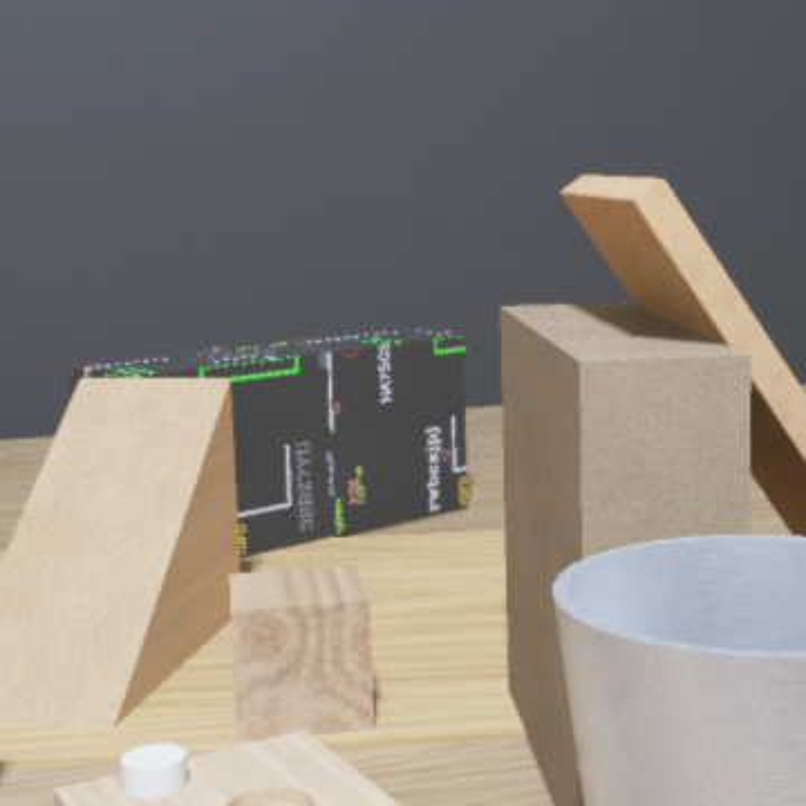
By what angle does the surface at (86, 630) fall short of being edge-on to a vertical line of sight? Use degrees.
53
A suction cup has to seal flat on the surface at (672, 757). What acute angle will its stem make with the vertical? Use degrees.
82
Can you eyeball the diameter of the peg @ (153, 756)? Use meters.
0.017
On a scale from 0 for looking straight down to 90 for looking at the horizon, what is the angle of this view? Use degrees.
81
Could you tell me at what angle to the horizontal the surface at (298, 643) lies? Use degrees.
90
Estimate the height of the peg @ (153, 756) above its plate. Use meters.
0.008
